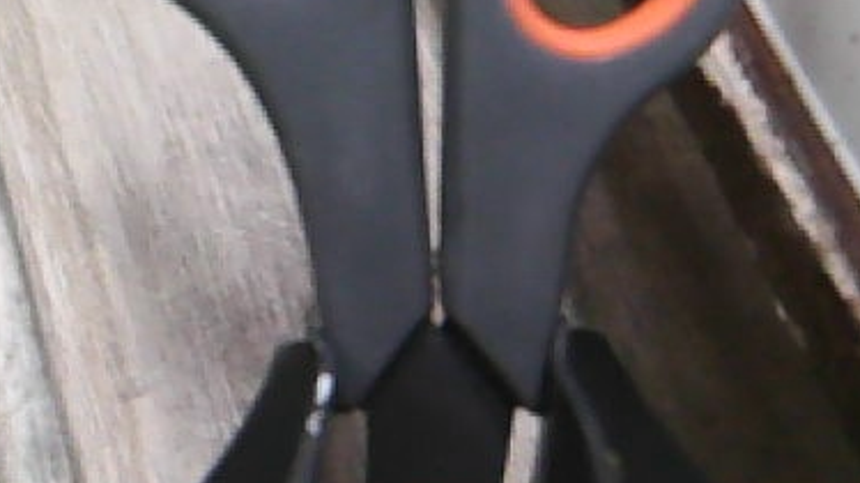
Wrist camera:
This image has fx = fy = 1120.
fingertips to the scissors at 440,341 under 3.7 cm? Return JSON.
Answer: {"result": true}
